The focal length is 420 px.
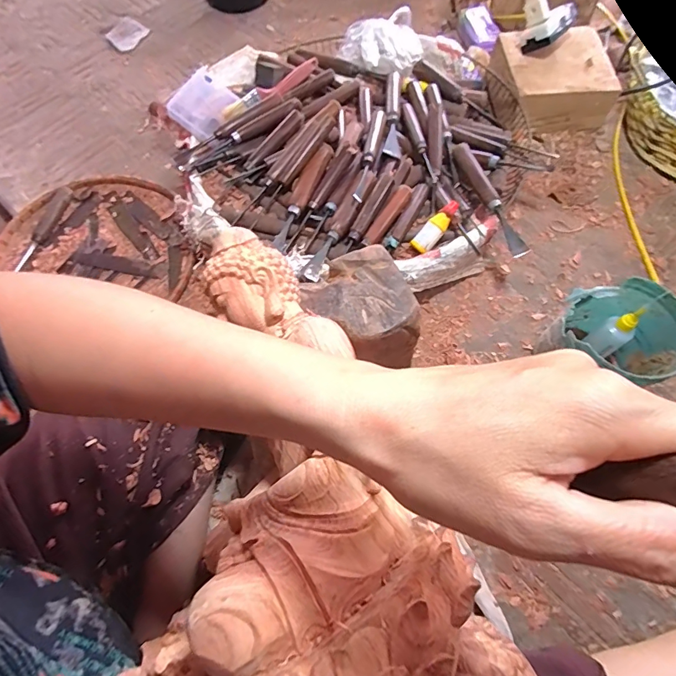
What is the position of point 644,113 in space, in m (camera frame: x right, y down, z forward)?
(0.431, -0.316, 0.595)

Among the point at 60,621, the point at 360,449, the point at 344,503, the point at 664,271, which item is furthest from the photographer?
the point at 664,271

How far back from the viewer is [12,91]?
81.2cm

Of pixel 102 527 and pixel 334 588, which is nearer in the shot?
pixel 334 588

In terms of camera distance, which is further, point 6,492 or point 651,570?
point 6,492

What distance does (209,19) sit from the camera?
2.806 feet

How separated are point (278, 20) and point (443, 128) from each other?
0.51m

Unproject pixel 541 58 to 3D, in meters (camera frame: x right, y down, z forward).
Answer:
(0.302, -0.414, 0.626)

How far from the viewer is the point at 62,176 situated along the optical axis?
2.308 ft

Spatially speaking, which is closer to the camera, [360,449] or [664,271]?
[360,449]

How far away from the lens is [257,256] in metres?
0.33

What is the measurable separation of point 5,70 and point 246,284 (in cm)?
92.0

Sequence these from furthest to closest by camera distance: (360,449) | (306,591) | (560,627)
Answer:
(560,627) → (306,591) → (360,449)

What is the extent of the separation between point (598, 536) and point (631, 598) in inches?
16.62

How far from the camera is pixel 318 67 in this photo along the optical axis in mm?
656

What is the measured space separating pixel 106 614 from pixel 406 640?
0.793 feet

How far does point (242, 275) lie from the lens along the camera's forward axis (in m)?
0.32

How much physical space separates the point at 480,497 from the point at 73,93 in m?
0.99

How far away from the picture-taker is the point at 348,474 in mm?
253

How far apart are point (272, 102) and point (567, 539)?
0.66 metres

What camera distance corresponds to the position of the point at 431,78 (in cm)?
65.7

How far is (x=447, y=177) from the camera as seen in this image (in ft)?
1.94

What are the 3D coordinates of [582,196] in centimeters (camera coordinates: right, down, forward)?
(35.0, -20.2, 60.5)
